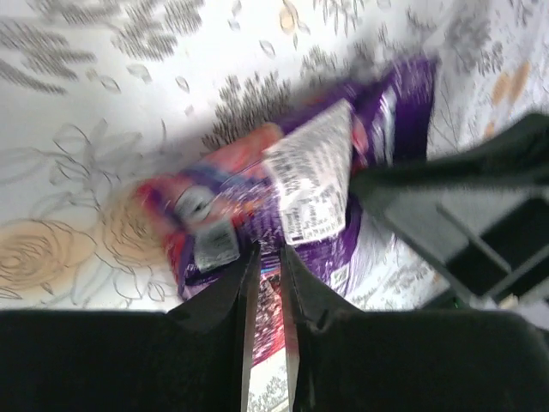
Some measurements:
### What's the distance from my viewpoint to the spot at pixel (467, 245)? In metres, please. Answer in a sentence.
The spot at pixel (467, 245) appears at a camera distance of 0.169 m.

### Is the spot at pixel (377, 106) nearer the camera than the spot at pixel (60, 19), or is it the reverse? Answer in a sentence.
Looking at the spot at pixel (377, 106) and the spot at pixel (60, 19), what sits nearer the lens is the spot at pixel (60, 19).

### The spot at pixel (327, 35) — depth? In metres, please. Answer in a sentence.
The distance from the camera to the spot at pixel (327, 35) comes out to 0.153 m.

### How far away does the spot at pixel (346, 69) sit from the point where this was shot? In metres, please. Answer in a sentence.
The spot at pixel (346, 69) has a depth from the camera of 0.169 m.

### Say the depth of the spot at pixel (68, 342). In metres, please. Answer in a sentence.
The spot at pixel (68, 342) has a depth from the camera of 0.032 m.

